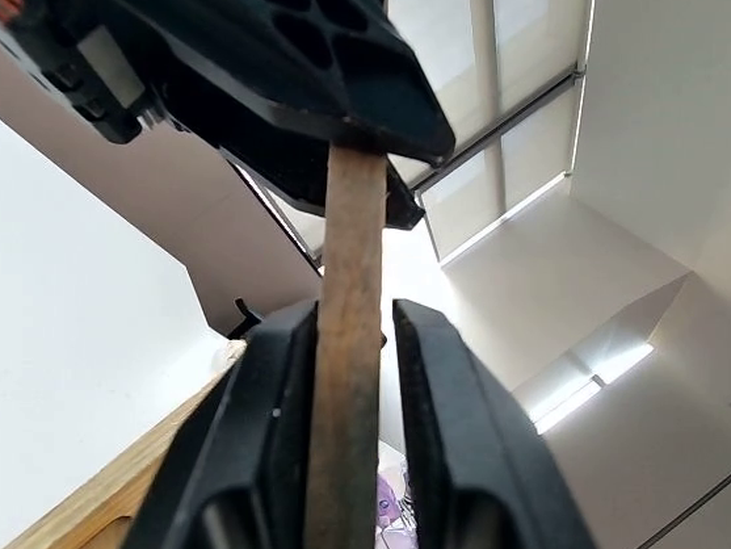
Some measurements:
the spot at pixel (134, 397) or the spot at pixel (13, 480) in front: The spot at pixel (13, 480)
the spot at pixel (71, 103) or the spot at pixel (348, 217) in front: The spot at pixel (348, 217)
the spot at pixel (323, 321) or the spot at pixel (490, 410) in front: The spot at pixel (490, 410)
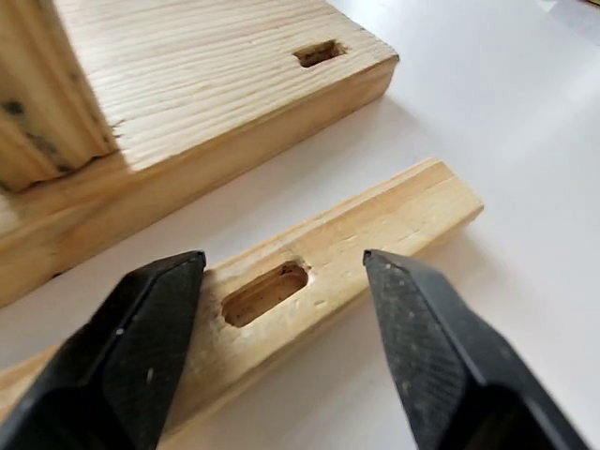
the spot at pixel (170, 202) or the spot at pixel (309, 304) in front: The spot at pixel (309, 304)
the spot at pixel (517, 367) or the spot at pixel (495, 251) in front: The spot at pixel (517, 367)
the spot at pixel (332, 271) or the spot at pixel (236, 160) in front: The spot at pixel (332, 271)
